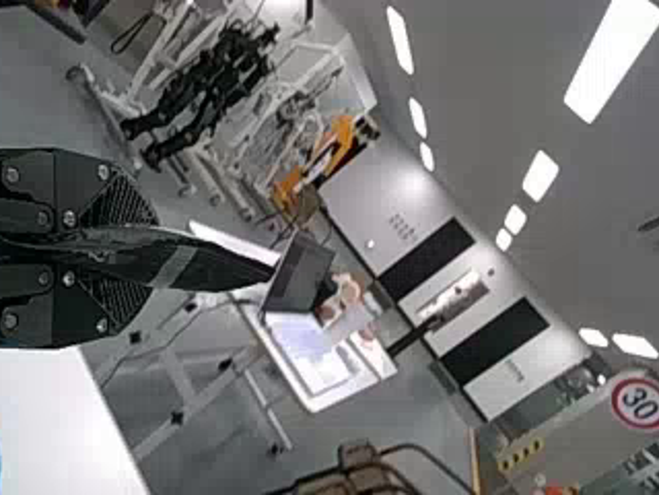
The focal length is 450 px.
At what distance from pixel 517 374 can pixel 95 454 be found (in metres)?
9.976

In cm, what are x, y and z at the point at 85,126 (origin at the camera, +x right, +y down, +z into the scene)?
(-167.1, -82.6, 293.0)

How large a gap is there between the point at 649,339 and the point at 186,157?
6013mm

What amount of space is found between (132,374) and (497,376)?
8945 mm

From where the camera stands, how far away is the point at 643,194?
11.969 feet

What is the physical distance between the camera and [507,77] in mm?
4147

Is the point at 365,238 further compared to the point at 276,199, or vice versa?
the point at 365,238

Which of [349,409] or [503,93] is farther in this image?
[503,93]

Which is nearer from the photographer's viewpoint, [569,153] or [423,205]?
[569,153]

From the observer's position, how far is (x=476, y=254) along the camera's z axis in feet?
30.327

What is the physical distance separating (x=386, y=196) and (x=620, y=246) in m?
4.824

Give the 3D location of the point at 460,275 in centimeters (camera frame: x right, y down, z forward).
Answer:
(263.5, 56.5, 929.7)

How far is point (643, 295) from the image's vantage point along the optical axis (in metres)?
5.100

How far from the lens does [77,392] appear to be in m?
0.424

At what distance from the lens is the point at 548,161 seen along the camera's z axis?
4.621 metres

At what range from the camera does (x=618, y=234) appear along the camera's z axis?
4.497 metres

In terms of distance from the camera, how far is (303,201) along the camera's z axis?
474.9 cm

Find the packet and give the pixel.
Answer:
[221, 269]
